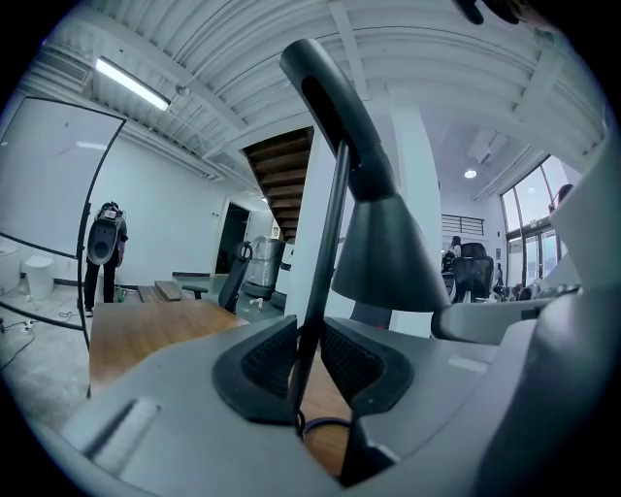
Prompt: Say the depth of the surface at column 261, row 221. (Unit: m) Number only.
Response: 4.14

Prompt: Depth reading at the surface at column 234, row 149 (m)? Number only.
Response: 2.05

Prompt: how far apart the surface at column 181, row 212 and the surface at column 234, row 149
(Unit: m) Number only.
Response: 1.77

Prompt: So is the surface at column 181, row 212 further from the camera than 1.4 m, would you say? Write 1 for yes and 0 for no.
Response: 1

Prompt: How far do you reckon the surface at column 294, row 137 is from the surface at column 261, row 221 (m)? Number only.
Response: 2.69

